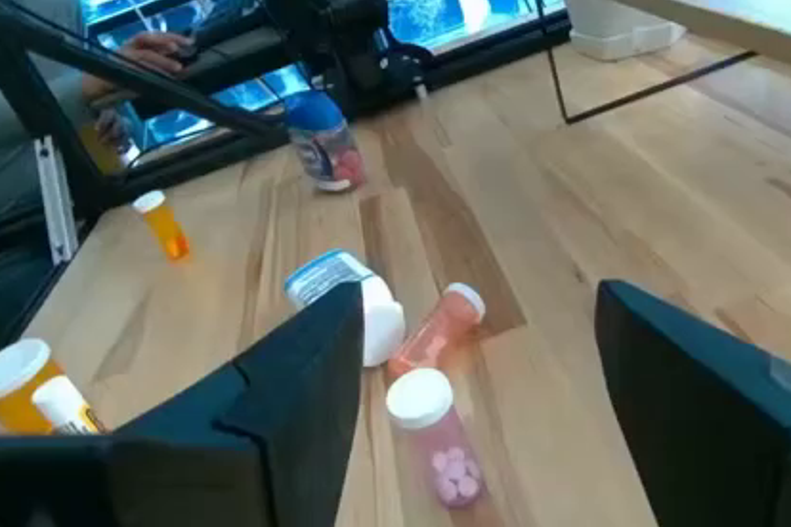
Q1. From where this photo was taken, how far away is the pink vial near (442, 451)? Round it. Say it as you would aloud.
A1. Twenty-six centimetres.

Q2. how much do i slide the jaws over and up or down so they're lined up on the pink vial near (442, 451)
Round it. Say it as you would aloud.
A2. One centimetre left, then fourteen centimetres down.

